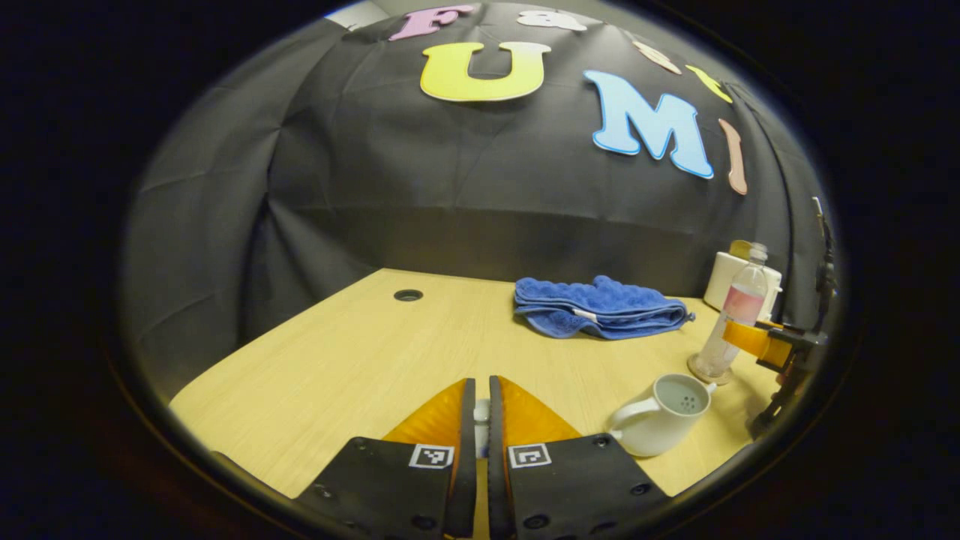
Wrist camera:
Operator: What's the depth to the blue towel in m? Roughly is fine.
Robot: about 0.39 m
